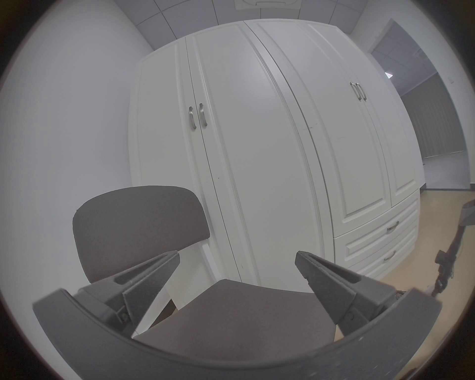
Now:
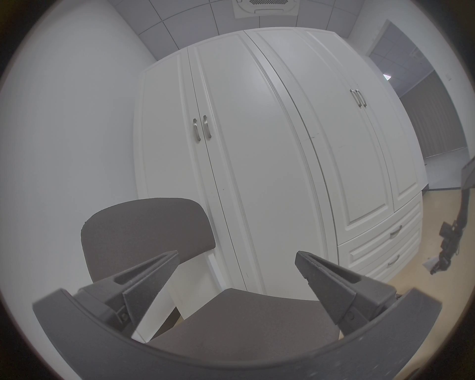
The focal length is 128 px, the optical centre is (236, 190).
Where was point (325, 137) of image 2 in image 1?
[323, 128]
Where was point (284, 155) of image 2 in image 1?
[281, 145]
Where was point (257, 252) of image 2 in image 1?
[252, 243]
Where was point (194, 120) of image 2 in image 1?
[190, 108]
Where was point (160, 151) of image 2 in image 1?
[155, 140]
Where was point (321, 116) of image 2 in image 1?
[320, 107]
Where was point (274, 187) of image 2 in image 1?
[270, 177]
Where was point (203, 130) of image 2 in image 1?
[199, 119]
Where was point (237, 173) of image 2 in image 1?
[233, 162]
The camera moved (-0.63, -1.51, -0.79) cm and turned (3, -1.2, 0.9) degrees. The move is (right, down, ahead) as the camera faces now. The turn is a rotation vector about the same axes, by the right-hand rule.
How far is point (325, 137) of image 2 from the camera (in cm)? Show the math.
Match in image 1: (323, 128)
Lens distortion: too large to triangulate
Depth: about 42.4 cm
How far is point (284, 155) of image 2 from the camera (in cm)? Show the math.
Match in image 1: (281, 145)
Lens distortion: small
Without the rotation = (281, 145) rotated by (-3, 1.2, -0.9) degrees = (283, 151)
Disparity in y = 151 - 155 = -4 px, too small to triangulate
Depth: about 44.4 cm
